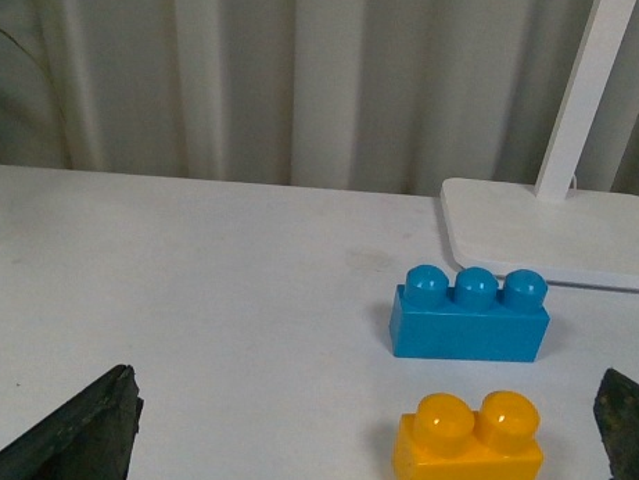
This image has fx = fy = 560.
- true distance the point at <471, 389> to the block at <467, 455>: 10.1 cm
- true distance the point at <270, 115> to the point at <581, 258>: 36.1 cm
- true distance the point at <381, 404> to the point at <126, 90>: 46.0 cm
